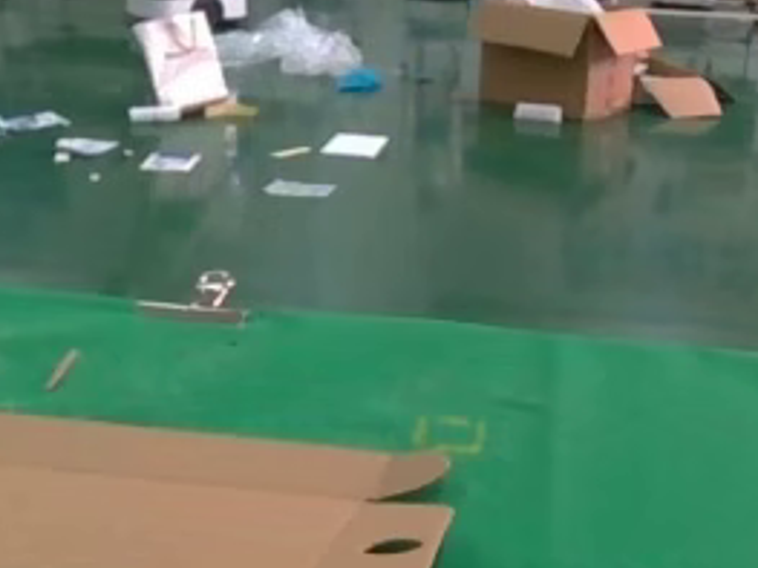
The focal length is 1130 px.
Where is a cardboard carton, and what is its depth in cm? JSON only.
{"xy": [549, 56], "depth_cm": 416.0}
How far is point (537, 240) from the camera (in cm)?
322.4
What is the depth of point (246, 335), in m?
0.736
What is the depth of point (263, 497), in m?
0.552
